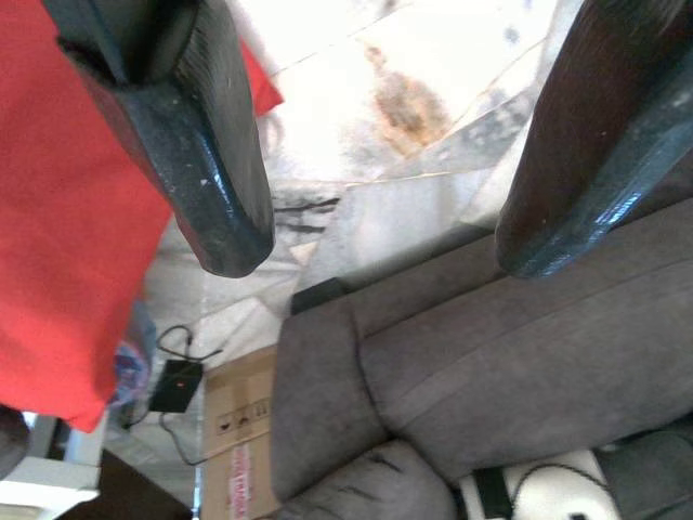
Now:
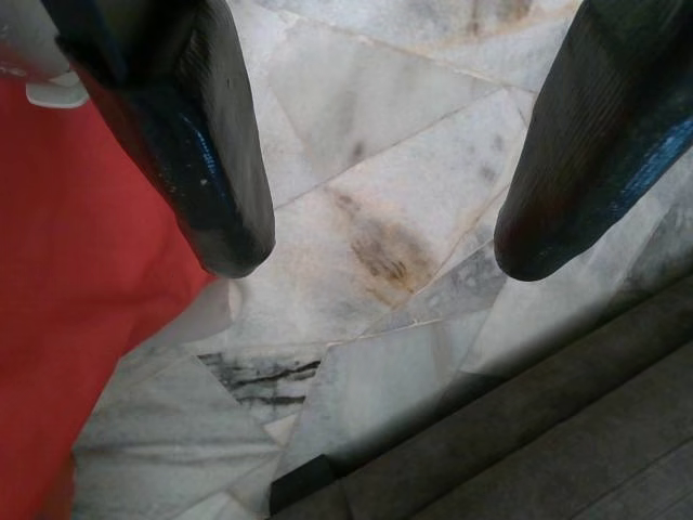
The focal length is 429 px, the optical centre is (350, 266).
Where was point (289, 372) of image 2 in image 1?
[313, 205]
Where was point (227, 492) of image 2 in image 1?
[258, 297]
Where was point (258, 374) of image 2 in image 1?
[286, 204]
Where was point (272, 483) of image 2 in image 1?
[293, 294]
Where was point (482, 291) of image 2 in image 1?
[489, 151]
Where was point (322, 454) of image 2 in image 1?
[334, 277]
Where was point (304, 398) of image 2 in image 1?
[324, 228]
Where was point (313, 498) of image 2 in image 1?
[325, 306]
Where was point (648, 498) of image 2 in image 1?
[579, 319]
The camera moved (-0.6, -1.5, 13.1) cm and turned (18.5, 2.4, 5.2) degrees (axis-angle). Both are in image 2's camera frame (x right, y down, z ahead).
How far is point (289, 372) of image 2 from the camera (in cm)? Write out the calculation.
Same point in image 1: (313, 205)
Lens distortion: small
Corrected for the turn = (313, 205) rotated by (-18.5, -2.4, -5.2) degrees = (295, 349)
Parallax in y = 349 - 372 = -23 px
Pixels from centre = 349 - 266 = 83 px
Depth = (focal length * move down - pixels from centre * move ahead) / parallax = (429 * (-1.5) - 83 * 13.1) / (-23) = (-643.5 - 1087.3) / (-23) = -1730.8 / (-23) = 75.3 cm
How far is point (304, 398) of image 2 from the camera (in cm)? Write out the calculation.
Same point in image 1: (324, 228)
Lens distortion: small
Corrected for the turn = (324, 228) rotated by (-18.5, -2.4, -5.2) degrees = (308, 372)
Parallax in y = 372 - 398 = -26 px
Pixels from centre = 372 - 266 = 106 px
Depth = (focal length * move down - pixels from centre * move ahead) / parallax = (429 * (-1.5) - 106 * 13.1) / (-26) = (-643.5 - 1388.6) / (-26) = -2032.1 / (-26) = 78.2 cm
